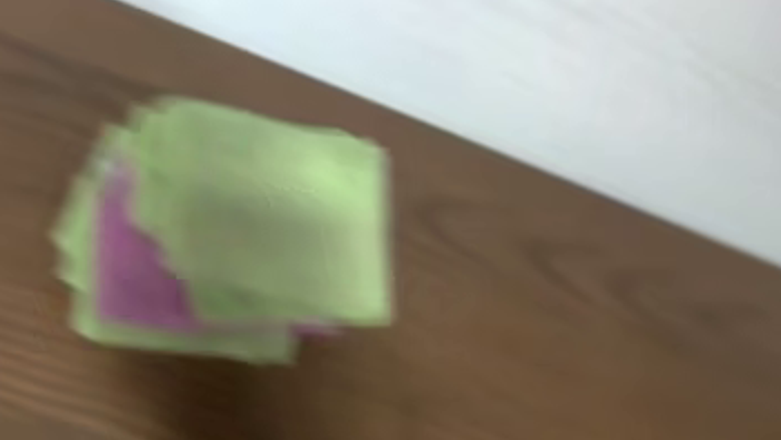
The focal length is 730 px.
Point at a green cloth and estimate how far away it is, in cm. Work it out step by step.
Pixel: (259, 199)
Edge pixels: (134, 208), (388, 215)
Size in pixels = √((388 - 134)² + (215 - 208)²) = 254 px
Actual size ≈ 15.8 cm
Distance = focal length · actual size / size in pixels = 730 · 15.8 / 254 = 45.4 cm
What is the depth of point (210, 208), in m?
0.416
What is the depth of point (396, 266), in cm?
58.5
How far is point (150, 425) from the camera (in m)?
0.448
